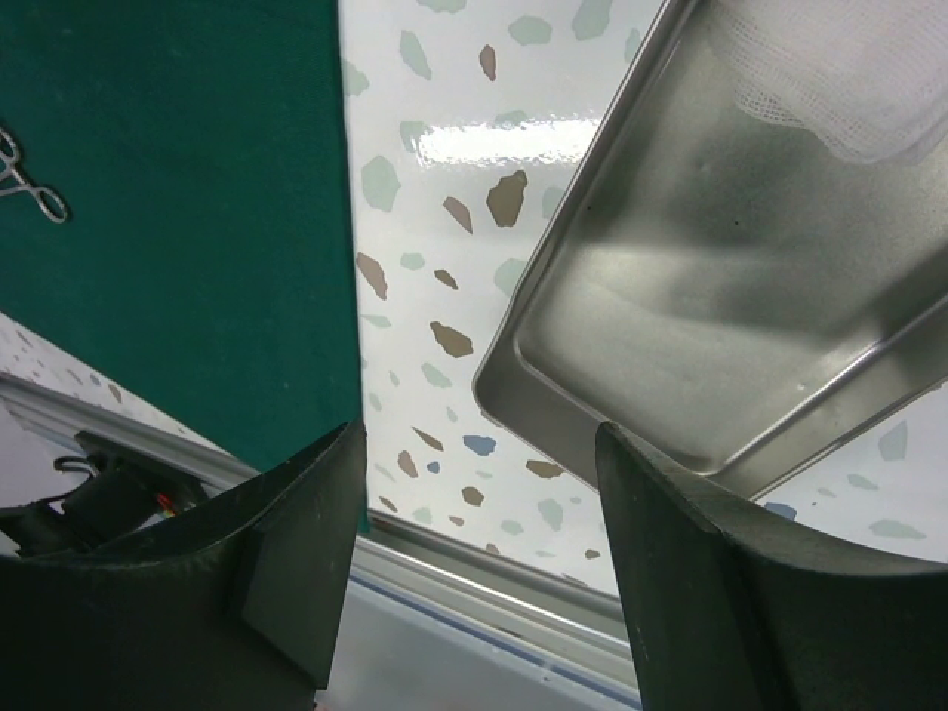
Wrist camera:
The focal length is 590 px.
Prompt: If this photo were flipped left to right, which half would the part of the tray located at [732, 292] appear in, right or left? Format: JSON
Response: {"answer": "left"}

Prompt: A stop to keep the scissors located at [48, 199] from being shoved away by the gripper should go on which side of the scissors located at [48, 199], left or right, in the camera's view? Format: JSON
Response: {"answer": "left"}

